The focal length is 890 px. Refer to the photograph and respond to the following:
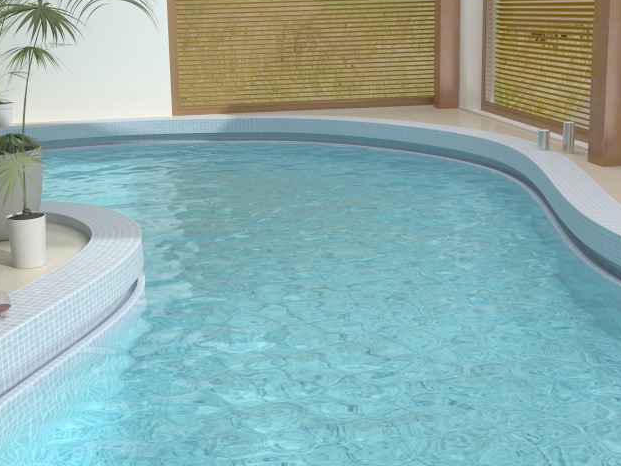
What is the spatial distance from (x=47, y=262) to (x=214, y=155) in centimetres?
568

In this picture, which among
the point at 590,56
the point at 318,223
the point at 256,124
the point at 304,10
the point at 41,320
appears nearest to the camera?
the point at 41,320

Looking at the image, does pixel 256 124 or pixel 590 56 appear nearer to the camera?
pixel 256 124

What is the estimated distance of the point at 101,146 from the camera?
12.2 m

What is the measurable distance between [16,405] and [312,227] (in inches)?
146

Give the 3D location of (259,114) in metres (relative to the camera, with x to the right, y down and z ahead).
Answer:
(-0.77, -1.78, 13.25)

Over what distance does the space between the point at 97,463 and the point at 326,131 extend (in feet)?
28.3

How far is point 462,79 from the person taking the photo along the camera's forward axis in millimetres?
13204

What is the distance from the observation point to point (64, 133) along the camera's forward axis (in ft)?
39.3

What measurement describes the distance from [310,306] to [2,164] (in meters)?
2.08

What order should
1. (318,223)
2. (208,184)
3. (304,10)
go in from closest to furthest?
(318,223)
(208,184)
(304,10)

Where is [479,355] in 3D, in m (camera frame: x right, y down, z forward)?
(0.90, 0.65, 4.86)

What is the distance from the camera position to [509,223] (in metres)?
7.62

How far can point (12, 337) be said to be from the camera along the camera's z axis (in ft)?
14.1

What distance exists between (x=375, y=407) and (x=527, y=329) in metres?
1.37

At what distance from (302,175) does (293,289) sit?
4020mm

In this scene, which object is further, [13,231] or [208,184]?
[208,184]

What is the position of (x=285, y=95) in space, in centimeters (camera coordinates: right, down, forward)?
(-60, -327, 2097)

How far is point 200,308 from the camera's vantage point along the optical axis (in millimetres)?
5613

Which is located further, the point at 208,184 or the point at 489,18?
the point at 489,18

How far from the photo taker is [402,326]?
528 centimetres

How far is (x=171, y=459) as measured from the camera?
3775mm

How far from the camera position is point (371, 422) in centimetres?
410
